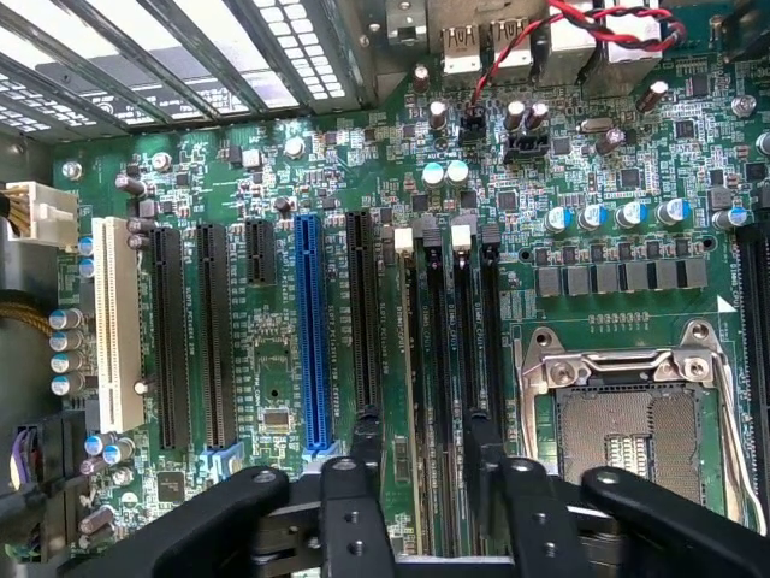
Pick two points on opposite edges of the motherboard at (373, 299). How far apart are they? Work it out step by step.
Actual size ≈ 27.0 cm
Opposite edges: (59, 326), (749, 268)
Size in the image = √((749 − 59)² + (326 − 268)²) = 692 px
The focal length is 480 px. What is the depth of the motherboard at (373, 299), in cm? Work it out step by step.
Distance = focal length × actual size / size in the image = 480 × 27.0 / 692 = 18.7 cm
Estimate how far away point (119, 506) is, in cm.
19.9
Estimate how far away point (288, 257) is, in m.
0.19
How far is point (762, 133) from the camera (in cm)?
17.2
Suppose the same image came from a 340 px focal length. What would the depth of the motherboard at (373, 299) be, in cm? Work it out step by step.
Distance = focal length × actual size / size in the image = 340 × 27.0 / 692 = 13.3 cm
